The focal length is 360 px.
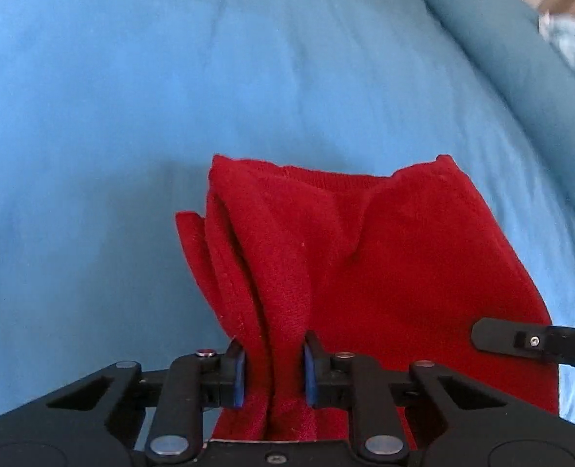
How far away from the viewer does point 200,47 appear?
0.333 metres

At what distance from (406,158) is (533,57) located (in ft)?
1.708

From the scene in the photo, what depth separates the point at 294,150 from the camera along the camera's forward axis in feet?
0.966

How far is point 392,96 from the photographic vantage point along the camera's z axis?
429 mm

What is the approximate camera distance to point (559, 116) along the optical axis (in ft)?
1.622

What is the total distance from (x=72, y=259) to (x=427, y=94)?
0.500 m

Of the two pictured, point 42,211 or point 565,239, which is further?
point 565,239

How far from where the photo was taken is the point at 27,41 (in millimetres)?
250

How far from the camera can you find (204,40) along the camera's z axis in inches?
13.59

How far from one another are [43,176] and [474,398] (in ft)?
0.820

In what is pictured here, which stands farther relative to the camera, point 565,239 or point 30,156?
point 565,239

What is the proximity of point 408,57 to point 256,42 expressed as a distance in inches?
11.86

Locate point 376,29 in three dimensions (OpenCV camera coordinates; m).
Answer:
(0.165, -0.377, 0.572)

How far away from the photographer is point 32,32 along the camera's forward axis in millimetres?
259

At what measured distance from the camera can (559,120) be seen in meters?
0.494

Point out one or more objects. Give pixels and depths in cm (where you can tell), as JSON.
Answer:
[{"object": "red garment", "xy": [378, 261]}, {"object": "blue bed sheet", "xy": [61, 139], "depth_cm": 21.1}]

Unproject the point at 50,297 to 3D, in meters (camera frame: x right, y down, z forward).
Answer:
(-0.130, 0.033, 0.165)

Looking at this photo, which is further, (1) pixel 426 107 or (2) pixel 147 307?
(1) pixel 426 107
